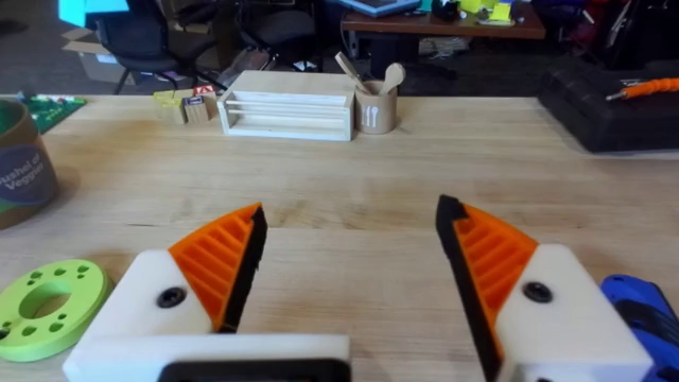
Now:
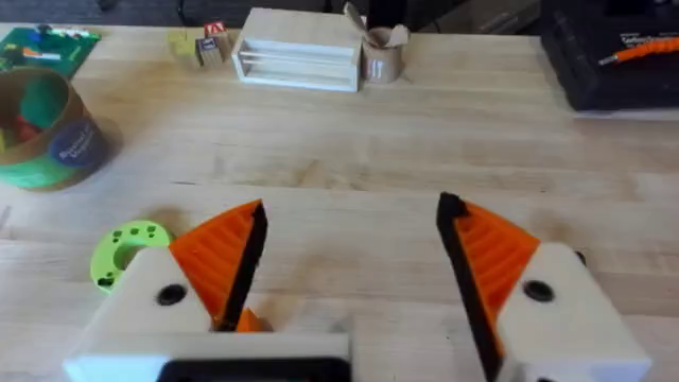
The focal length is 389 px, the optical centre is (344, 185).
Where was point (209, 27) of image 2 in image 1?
[198, 88]
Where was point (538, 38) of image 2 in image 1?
[535, 98]
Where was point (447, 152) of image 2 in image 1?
[456, 191]
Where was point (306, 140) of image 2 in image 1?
[292, 182]
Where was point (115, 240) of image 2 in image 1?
[30, 282]
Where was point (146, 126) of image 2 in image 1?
[112, 173]
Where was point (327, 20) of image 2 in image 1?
[319, 77]
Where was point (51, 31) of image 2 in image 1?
[35, 97]
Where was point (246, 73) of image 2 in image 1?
[232, 126]
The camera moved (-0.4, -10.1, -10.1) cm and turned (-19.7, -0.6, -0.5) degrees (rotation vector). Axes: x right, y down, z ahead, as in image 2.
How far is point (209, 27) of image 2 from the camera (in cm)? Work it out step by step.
Same point in image 1: (198, 88)
Lens distortion: small
Corrected for the turn = (198, 88) rotated by (19.7, 0.6, 0.5) degrees = (180, -75)
Disparity in y = -75 - 27 = -102 px
Pixels from centre = -75 - 185 = -260 px
Depth = (focal length * move down - pixels from centre * move ahead) / disparity = (389 * (-10.1) - (-260) * (-10.1)) / (-102) = (-3928.9 - 2626) / (-102) = -6554.9 / (-102) = 64.3 cm
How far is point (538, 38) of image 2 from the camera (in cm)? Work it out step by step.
Same point in image 1: (535, 98)
Lens distortion: small
Corrected for the turn = (535, 98) rotated by (19.7, 0.6, 0.5) degrees = (572, -60)
Disparity in y = -60 - 38 = -98 px
Pixels from centre = -60 - 185 = -245 px
Depth = (focal length * move down - pixels from centre * move ahead) / disparity = (389 * (-10.1) - (-245) * (-10.1)) / (-98) = (-3928.9 - 2474.5) / (-98) = -6403.4 / (-98) = 65.3 cm
